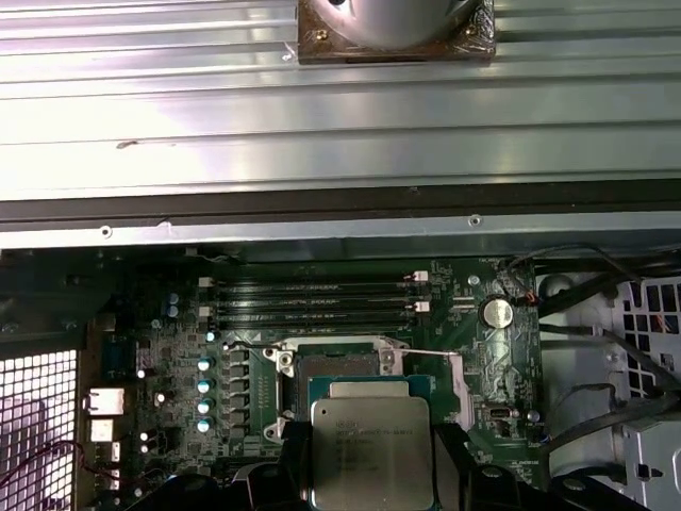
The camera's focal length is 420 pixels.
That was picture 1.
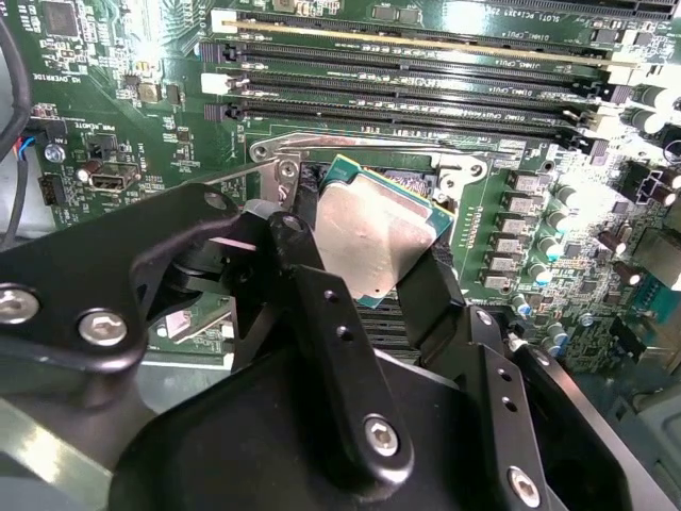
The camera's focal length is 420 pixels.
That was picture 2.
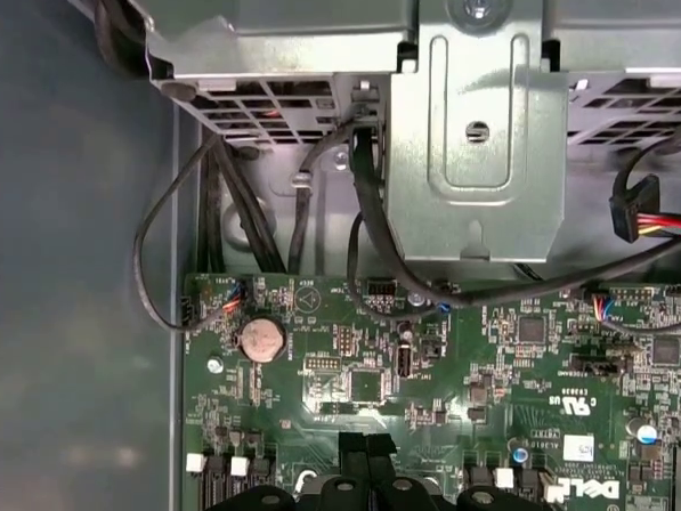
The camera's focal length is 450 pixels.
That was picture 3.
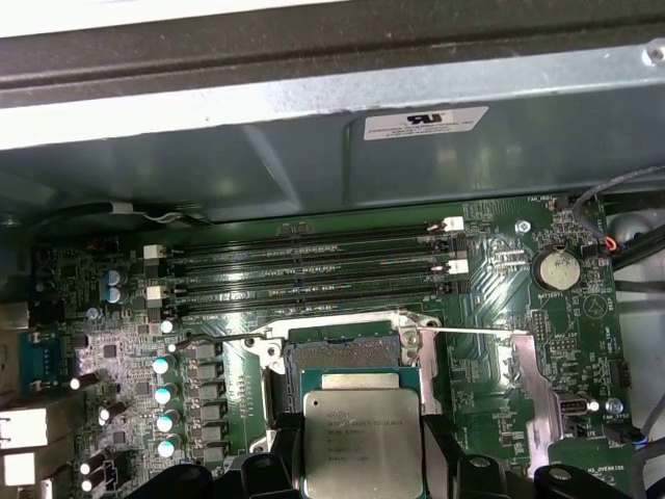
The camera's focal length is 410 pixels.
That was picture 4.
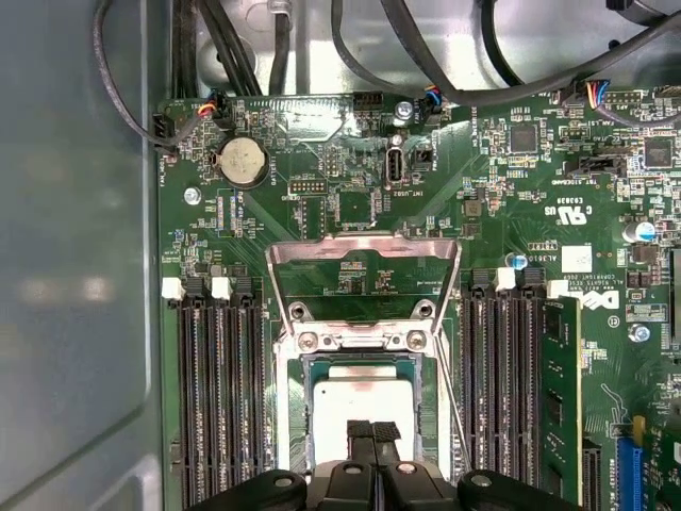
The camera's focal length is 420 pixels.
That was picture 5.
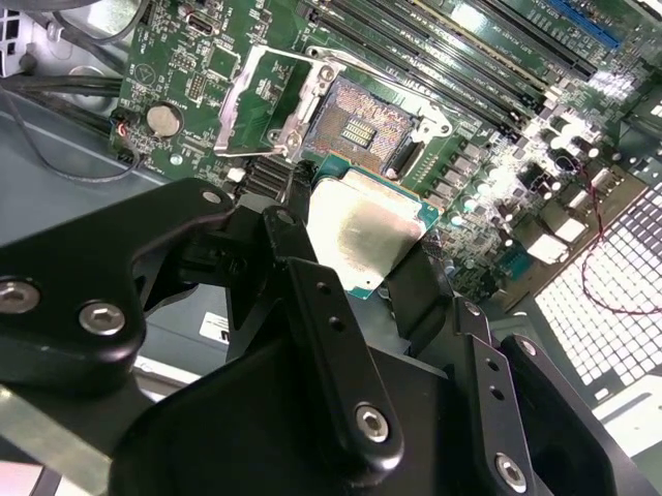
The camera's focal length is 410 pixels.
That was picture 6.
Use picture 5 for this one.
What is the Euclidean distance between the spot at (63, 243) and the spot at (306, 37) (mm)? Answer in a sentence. I'd say 142 millimeters.
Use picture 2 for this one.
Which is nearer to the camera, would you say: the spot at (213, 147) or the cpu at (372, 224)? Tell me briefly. The cpu at (372, 224).
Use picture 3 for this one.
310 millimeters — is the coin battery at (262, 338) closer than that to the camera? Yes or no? Yes.
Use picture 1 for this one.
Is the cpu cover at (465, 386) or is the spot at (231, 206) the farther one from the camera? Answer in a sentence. The farther one is the cpu cover at (465, 386).
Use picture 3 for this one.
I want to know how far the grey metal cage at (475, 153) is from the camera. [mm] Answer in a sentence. The depth is 125 millimeters.
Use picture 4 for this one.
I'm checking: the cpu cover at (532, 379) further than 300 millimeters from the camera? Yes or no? No.
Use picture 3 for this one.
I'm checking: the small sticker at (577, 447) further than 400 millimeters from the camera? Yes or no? No.
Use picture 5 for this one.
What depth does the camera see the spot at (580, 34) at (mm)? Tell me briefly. Maybe 196 millimeters.
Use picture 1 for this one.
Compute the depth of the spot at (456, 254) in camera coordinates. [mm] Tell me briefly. About 288 millimeters.
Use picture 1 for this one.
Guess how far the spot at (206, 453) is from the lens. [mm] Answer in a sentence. It's roughly 291 millimeters from the lens.
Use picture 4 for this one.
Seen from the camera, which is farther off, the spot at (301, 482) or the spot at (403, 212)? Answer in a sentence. The spot at (403, 212) sits farther back.
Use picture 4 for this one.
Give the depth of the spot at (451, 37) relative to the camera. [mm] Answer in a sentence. It's 66 millimeters away.
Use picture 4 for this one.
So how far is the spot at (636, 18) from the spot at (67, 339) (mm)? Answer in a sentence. It's about 256 millimeters.
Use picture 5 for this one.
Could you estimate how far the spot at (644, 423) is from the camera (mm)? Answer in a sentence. The camera is 171 millimeters from the spot at (644, 423).
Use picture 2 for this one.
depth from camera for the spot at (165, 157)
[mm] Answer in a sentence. I'd say 180 millimeters.
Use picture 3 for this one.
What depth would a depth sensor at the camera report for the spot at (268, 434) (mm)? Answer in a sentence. The camera is 213 millimeters from the spot at (268, 434).
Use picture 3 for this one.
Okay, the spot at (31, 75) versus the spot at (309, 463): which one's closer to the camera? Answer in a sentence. It looks like the spot at (31, 75) is nearer.
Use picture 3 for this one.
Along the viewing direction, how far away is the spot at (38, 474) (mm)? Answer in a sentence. It's about 125 millimeters away.
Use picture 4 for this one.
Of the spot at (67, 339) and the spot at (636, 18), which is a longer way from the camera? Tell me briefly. Farther: the spot at (67, 339)
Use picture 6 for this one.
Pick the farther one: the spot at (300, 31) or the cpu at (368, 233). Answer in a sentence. The spot at (300, 31) is further away.
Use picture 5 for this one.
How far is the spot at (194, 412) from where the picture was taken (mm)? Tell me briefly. 187 millimeters.
